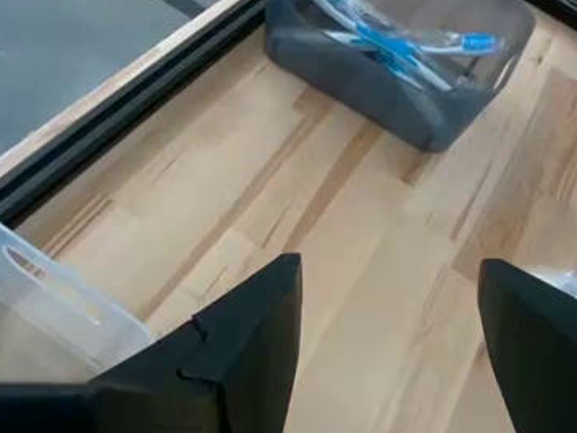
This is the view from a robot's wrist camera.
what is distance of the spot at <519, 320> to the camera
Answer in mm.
The depth is 83mm.

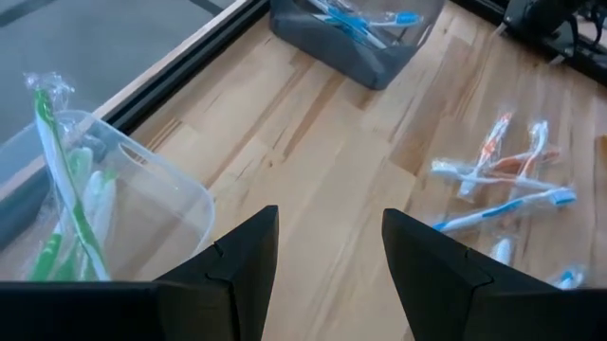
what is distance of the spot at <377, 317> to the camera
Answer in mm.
The depth is 273mm.

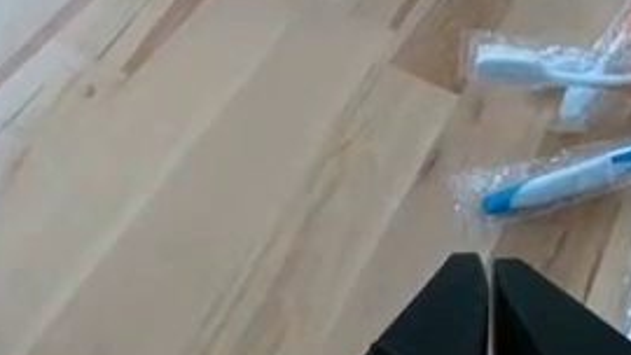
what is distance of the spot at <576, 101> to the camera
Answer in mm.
The depth is 341mm.

